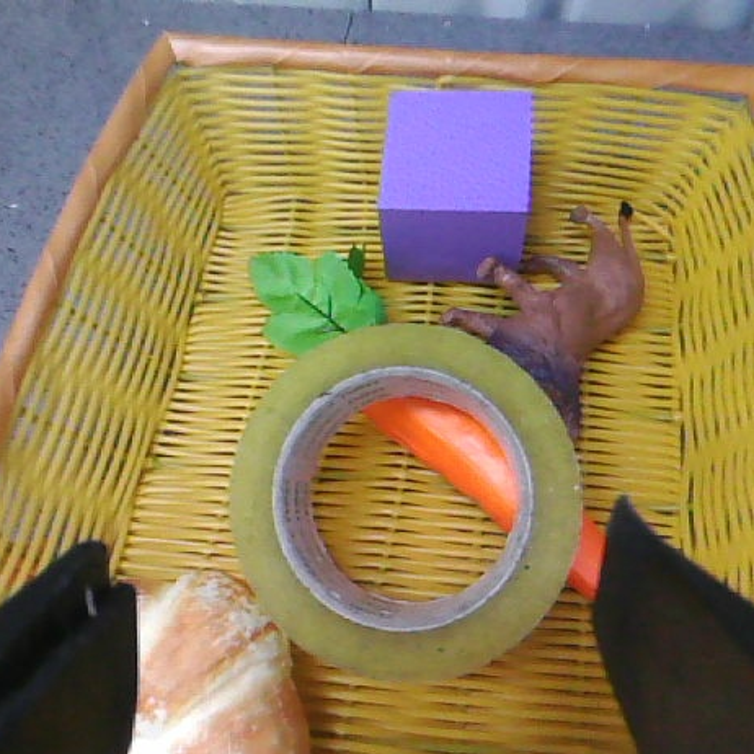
**Seen in the photo, is the tape positioned left or right of the croissant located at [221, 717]?**
Right.

**In the image, going from the tape to the yellow basket located at [239, 147], is the direction up or down?**
Up.

**From the tape, which vertical direction in the image leads to the purple cube located at [456, 162]? Say up or down.**
Up.

